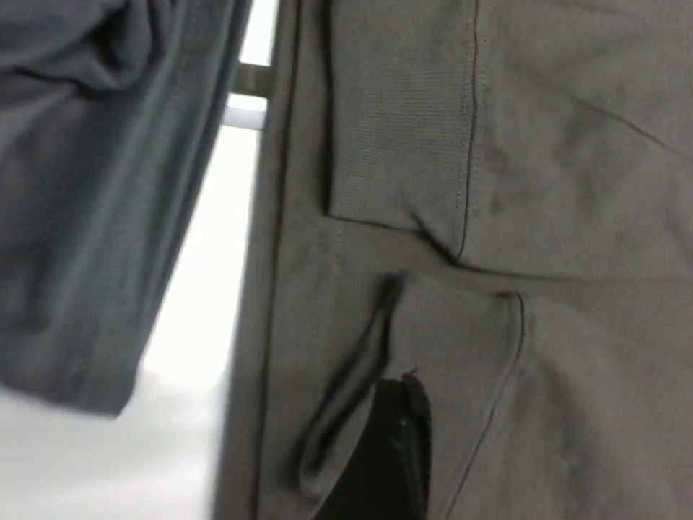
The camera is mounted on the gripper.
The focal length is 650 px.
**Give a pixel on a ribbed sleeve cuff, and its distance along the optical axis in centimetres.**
(398, 144), 22.0 centimetres

